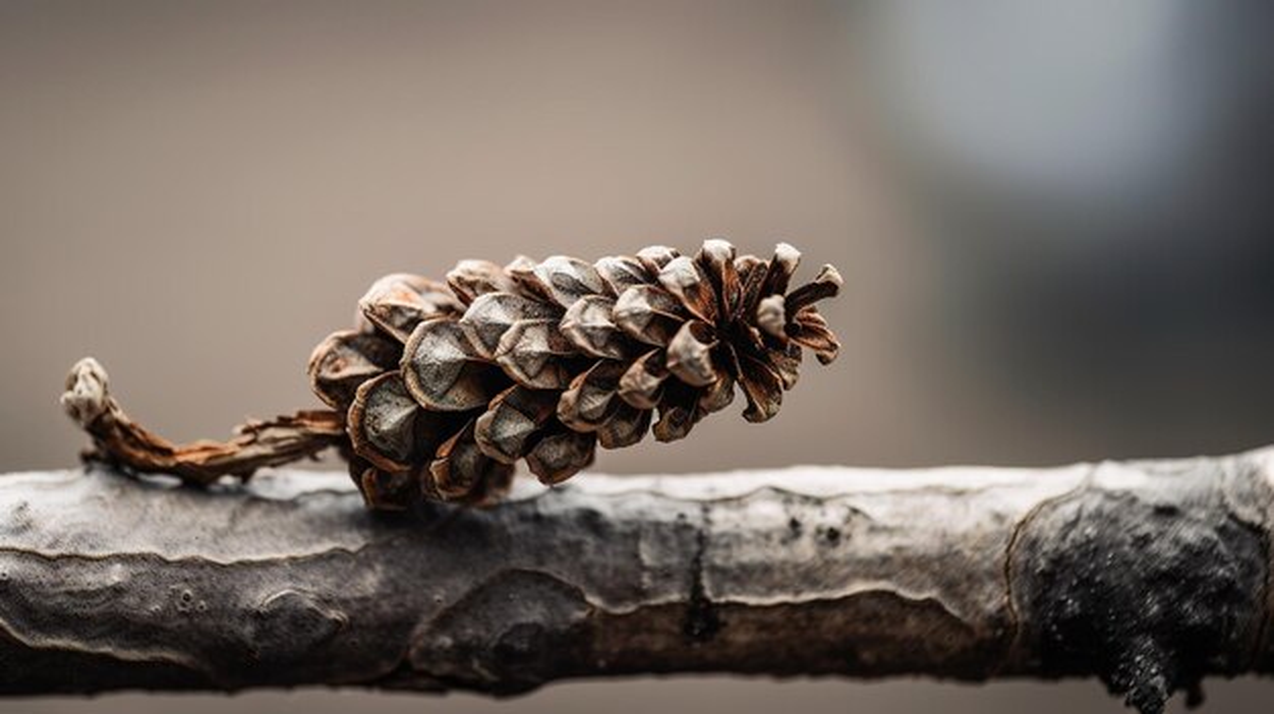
Edge to edge, how wide is the pine cone at (558, 363)? Round it. Reply in plain English.
Answer:
2 centimeters or so.
How far is the pine cone at (558, 363) away from the dried stem at (194, 454)? Round it. Reply in plain English.
Answer:
I'd say 5 centimeters.
longest dimension the pine cone at (558, 363)
Round it. Reply in plain English.
Answer:
Approximately 6 centimeters.
